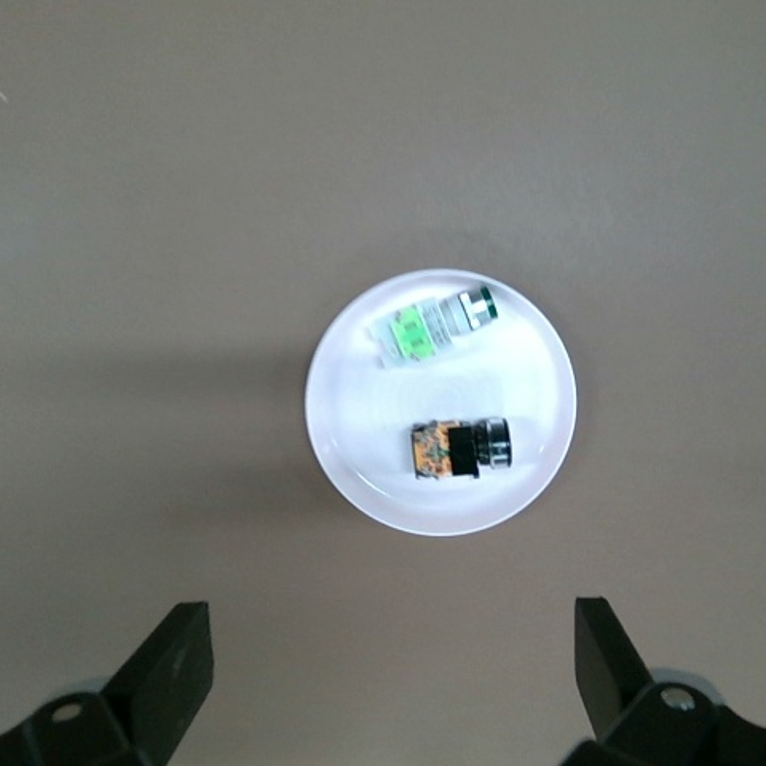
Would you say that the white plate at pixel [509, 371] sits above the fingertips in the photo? Yes.
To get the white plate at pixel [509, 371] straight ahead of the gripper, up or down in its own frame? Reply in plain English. To aim directly at the white plate at pixel [509, 371], the end effector must shift, in its own frame, up.
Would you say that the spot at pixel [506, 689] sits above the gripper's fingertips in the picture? No.
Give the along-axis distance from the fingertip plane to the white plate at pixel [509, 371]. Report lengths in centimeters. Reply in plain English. Along the gripper's pointing direction, the white plate at pixel [509, 371] lies ahead of the fingertips by 27.8 cm.
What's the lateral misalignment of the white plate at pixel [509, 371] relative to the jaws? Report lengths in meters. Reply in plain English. The left/right gap between the gripper fingers and the white plate at pixel [509, 371] measures 0.068 m to the right.
